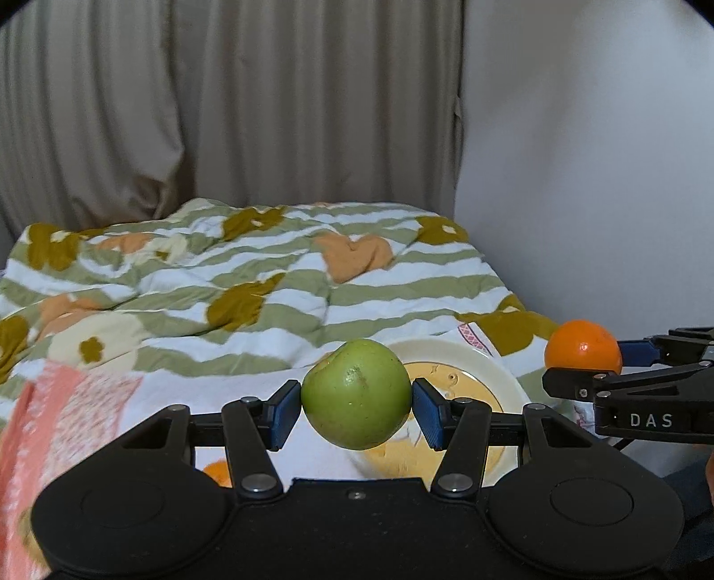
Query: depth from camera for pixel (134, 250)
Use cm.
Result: 86.0 cm
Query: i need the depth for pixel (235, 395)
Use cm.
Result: 35.3 cm
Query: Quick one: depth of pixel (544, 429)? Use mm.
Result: 89 mm
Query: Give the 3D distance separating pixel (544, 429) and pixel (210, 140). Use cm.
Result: 136.6 cm
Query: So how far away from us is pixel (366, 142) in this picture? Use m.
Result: 1.255 m
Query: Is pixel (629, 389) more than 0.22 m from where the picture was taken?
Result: no
